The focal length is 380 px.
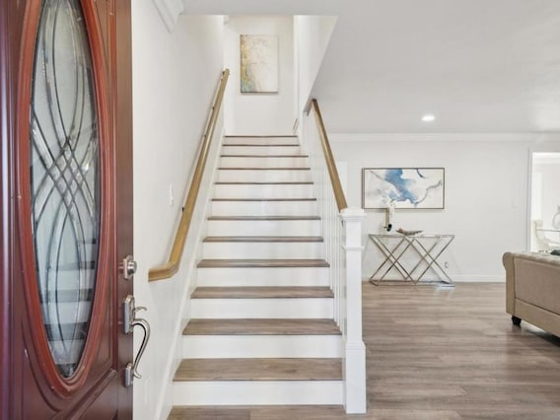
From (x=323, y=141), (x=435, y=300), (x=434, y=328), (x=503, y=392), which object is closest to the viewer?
(x=503, y=392)

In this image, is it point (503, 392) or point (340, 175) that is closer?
point (503, 392)

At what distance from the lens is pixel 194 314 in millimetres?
2753

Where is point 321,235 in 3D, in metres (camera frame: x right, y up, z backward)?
(0.39, -0.24, -3.57)

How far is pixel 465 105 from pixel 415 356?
10.4ft

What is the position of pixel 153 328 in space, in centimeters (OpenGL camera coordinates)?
(-63, -59, -186)

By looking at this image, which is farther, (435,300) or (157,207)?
(435,300)

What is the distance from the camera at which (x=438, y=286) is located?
19.7 feet

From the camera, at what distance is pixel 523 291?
4.04 m

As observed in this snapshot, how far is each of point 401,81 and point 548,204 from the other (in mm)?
7945

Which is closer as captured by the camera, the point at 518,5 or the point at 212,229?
the point at 518,5

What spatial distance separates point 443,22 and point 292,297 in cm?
212

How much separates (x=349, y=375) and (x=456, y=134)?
5385 millimetres

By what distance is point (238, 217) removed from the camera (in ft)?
12.2

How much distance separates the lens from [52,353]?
0.74 m

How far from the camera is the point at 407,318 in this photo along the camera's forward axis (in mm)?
4246

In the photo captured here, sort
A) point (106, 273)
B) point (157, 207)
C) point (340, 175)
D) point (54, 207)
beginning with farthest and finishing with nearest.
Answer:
point (340, 175) → point (157, 207) → point (106, 273) → point (54, 207)

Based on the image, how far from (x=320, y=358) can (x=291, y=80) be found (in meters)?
5.27

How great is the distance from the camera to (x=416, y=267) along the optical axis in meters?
6.32

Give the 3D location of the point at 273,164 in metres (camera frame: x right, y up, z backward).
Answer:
(-0.08, 0.58, -4.81)

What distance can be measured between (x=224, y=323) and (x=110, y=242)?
1824mm

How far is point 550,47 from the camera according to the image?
2.97 meters

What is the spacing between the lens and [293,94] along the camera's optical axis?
6624mm
